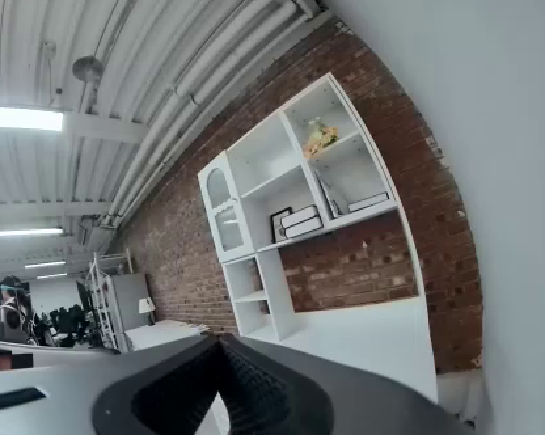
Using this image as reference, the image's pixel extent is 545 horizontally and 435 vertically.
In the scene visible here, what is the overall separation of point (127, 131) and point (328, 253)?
216.0cm

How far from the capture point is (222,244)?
120.6 centimetres

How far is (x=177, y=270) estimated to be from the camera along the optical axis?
6.762 feet

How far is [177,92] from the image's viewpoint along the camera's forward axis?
4.186 ft

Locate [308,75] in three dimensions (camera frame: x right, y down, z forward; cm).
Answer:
(27.9, -95.3, 123.4)

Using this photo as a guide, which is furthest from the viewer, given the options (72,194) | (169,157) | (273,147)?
(72,194)

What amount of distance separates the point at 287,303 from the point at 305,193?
0.653m

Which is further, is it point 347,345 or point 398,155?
point 398,155

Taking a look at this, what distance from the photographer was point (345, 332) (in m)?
0.906

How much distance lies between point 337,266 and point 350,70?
117.3 cm

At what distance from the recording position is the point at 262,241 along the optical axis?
3.759 ft

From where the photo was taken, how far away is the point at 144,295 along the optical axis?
92.35 inches

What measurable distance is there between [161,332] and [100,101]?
243.2cm

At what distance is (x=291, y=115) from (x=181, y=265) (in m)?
1.839

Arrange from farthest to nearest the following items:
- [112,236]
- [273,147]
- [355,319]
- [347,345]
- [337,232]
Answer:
[112,236], [273,147], [337,232], [355,319], [347,345]

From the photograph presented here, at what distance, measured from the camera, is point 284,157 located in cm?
125.3

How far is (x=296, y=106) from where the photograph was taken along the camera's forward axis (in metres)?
0.987

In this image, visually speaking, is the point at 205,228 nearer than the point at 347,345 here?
No

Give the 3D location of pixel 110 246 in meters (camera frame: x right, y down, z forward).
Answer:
(-4.003, 0.678, 3.859)

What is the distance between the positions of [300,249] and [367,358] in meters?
0.727

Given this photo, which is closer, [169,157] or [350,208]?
[350,208]

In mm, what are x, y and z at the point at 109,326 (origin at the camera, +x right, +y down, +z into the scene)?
(-2518, 1737, 2160)

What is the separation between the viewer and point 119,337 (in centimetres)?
195.0
